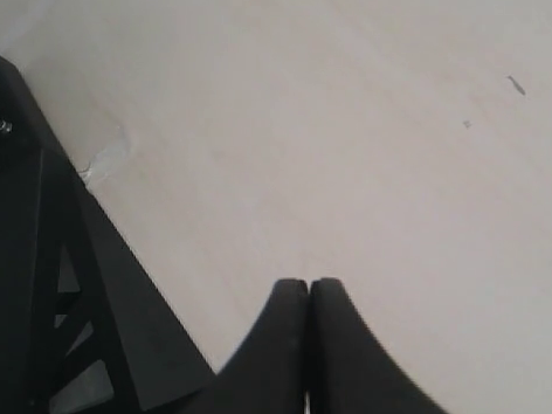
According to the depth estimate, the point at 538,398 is 9.8 inches from the camera.
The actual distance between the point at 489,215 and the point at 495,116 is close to 2.1 inches.
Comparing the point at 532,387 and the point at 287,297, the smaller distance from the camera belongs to the point at 287,297.
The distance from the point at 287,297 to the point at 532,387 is 7.5 inches.
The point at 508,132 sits 11.3 inches from the camera.
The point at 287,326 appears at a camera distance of 3.8 inches.
